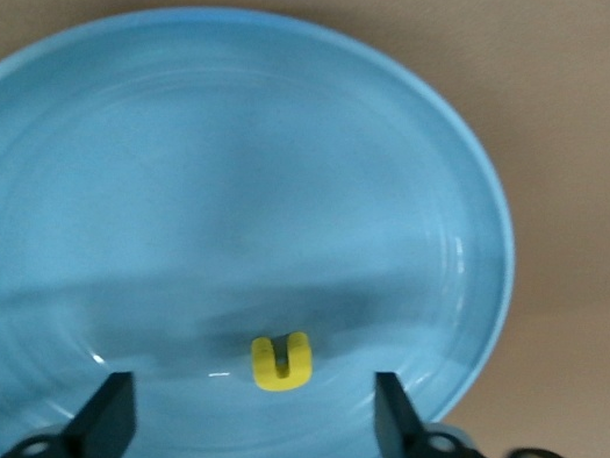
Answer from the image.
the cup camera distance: cup not found
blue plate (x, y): x=200, y=164
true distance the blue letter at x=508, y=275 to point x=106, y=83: no blue letter in view
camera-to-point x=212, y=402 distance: 184 millimeters
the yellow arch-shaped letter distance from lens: 178 millimeters
